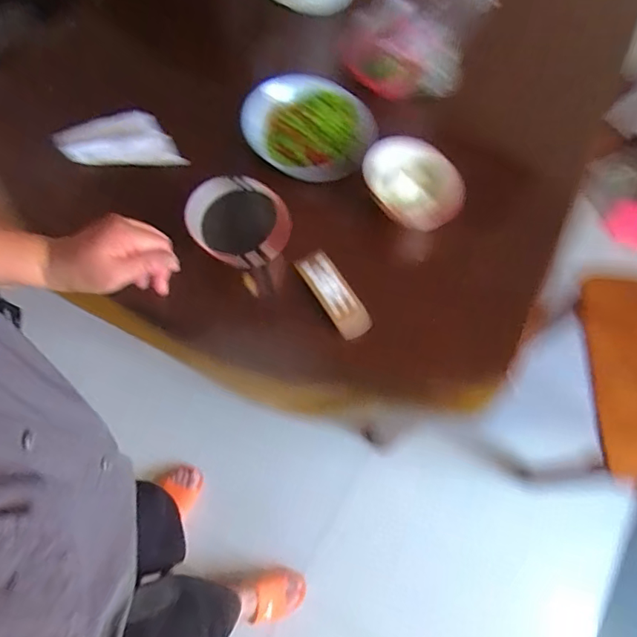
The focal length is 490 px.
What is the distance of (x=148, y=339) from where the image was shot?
65.1cm

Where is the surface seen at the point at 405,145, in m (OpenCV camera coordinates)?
(0.121, -0.240, 0.680)

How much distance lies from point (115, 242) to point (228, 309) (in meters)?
0.31

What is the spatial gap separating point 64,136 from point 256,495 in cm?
99.1

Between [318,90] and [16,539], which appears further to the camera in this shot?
[318,90]

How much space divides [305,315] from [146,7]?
1.20m

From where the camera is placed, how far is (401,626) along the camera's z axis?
120.1 centimetres

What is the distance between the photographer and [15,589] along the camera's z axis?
0.21 m

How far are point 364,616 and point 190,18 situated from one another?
1655 mm

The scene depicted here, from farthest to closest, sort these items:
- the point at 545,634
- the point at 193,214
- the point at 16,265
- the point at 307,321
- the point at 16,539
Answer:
the point at 545,634 → the point at 307,321 → the point at 193,214 → the point at 16,265 → the point at 16,539

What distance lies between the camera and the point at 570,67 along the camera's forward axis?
124.7 centimetres

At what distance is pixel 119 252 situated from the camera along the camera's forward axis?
439 mm

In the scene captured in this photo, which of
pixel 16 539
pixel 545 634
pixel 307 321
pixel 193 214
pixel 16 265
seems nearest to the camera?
pixel 16 539

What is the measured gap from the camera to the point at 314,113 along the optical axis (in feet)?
2.40

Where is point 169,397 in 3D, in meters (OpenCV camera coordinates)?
(-0.415, 0.220, 1.363)

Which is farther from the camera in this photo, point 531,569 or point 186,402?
point 186,402

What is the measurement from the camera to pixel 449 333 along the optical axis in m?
0.70

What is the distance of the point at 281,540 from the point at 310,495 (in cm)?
13.7

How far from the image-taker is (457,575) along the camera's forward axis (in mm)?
1241

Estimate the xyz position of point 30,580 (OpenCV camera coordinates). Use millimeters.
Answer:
(-127, 115, 215)

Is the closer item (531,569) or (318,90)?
(318,90)

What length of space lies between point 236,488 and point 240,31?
123.5cm

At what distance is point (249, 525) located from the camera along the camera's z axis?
129.6cm
